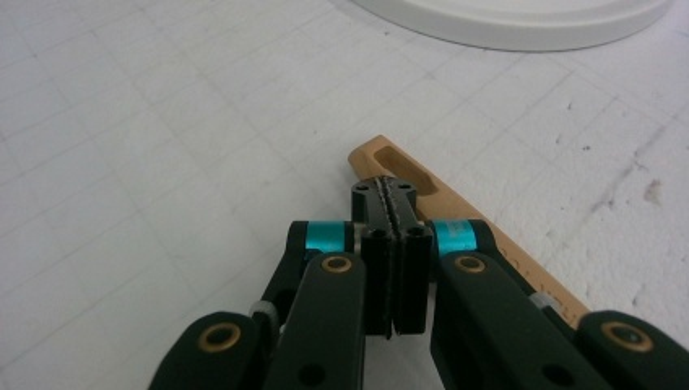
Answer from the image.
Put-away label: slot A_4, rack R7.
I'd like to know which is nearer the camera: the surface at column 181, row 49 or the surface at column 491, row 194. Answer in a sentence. Of the surface at column 181, row 49 and the surface at column 491, row 194, the one in front from the camera's view is the surface at column 491, row 194.
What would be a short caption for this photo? Robot gripper above a brown slotted stick
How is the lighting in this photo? The lighting is fairly even and soft, with no harsh shadows.
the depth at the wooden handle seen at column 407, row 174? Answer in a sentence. Relative to the camera, the wooden handle seen at column 407, row 174 sits at a depth of 0.102 m.
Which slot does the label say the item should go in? The label says it should go in slot A_4.
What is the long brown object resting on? It is resting on a white surface marked with faint lines.
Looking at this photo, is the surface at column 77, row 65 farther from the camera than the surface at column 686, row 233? Yep.
